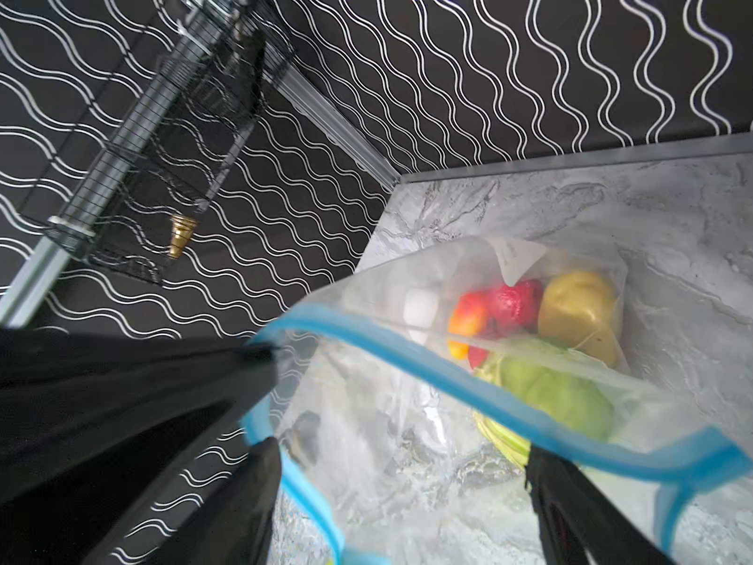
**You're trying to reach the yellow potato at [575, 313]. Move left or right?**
For the yellow potato at [575, 313], it's right.

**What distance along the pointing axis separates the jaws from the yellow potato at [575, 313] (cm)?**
17 cm more.

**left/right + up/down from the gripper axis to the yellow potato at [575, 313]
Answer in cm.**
The gripper should go 15 cm to the right and 6 cm down.

